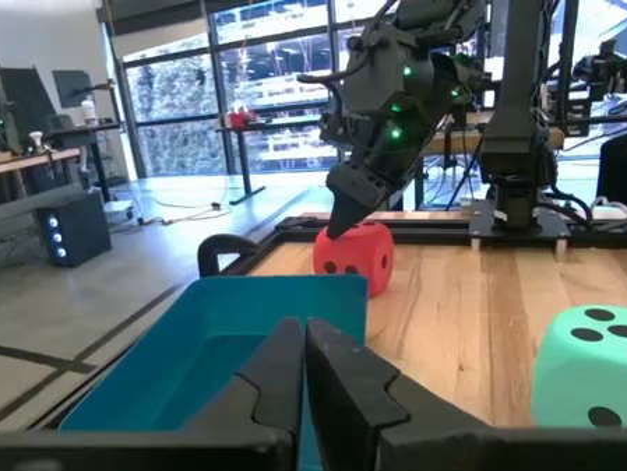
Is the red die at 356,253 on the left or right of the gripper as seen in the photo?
From what I can see, right.
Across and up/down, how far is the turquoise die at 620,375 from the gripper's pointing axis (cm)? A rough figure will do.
It's 20cm to the right and 10cm down.
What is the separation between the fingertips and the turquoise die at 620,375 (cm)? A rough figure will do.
25cm.
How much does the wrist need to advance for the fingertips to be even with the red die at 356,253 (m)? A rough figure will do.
Still 0.41m.
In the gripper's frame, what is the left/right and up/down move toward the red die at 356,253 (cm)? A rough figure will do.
The gripper should go 10cm to the right and 13cm down.
